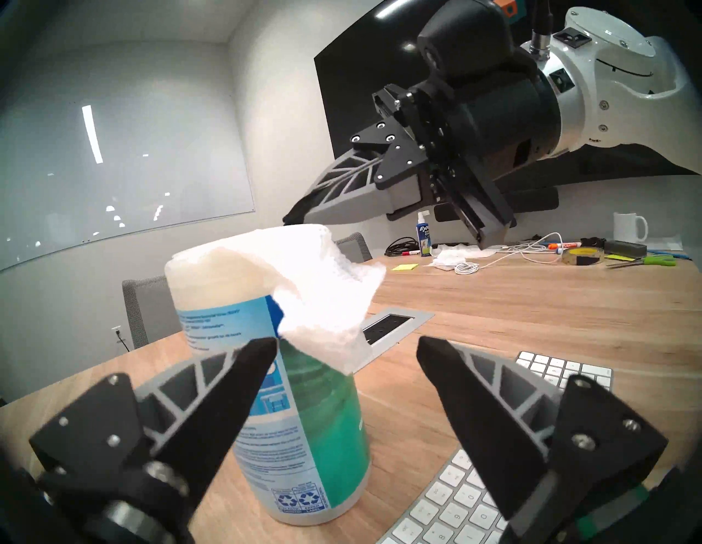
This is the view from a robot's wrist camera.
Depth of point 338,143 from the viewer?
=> 1.43 meters.
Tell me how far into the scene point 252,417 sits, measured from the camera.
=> 0.15 meters.
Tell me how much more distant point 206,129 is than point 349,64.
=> 1.13 meters.
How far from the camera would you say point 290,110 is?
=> 1.87 meters.
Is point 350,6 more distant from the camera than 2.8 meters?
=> No.
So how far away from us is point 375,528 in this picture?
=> 0.16 meters.
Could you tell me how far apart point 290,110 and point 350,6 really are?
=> 0.82 meters.
